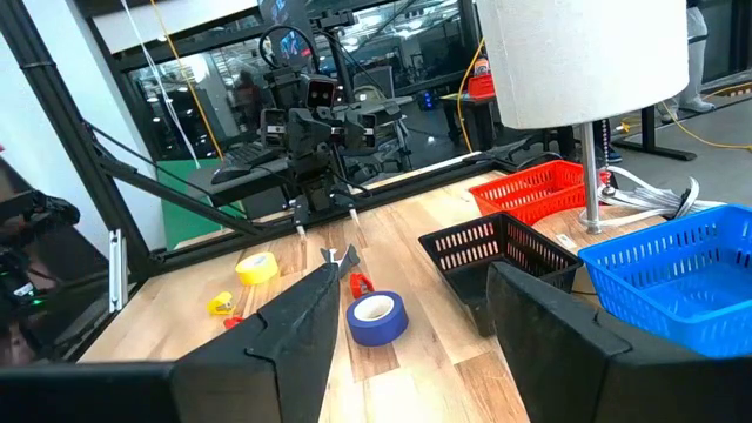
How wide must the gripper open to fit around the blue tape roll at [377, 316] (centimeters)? 5.6 cm.
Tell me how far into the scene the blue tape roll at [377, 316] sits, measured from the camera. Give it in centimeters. 38.9 cm.
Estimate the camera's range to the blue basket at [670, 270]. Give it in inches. 13.4 in.
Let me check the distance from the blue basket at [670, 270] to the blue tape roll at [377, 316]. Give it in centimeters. 27.4 cm.
